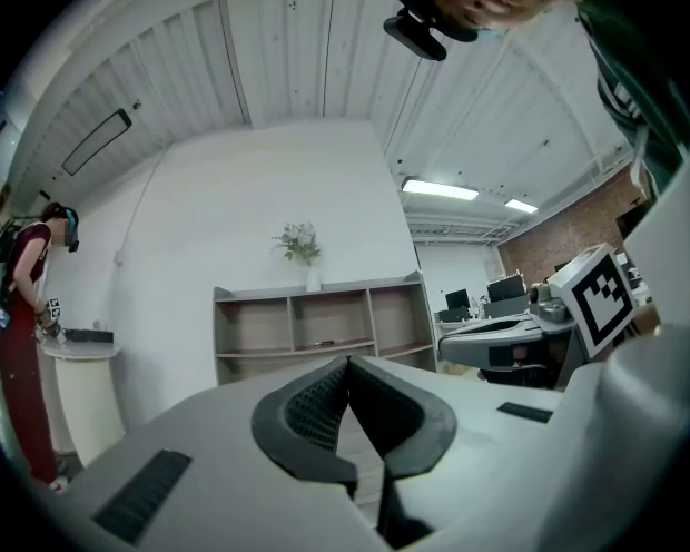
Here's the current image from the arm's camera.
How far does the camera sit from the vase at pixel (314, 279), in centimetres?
That's 73.8 centimetres.
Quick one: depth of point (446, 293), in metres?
Around 4.033 metres.
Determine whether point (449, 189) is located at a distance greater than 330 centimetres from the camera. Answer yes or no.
no
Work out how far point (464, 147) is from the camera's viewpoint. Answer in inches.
I'd say 66.2 inches.
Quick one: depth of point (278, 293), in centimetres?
Estimated at 77.4 centimetres.
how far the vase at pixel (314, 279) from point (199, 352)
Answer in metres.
Estimated: 0.687 metres.
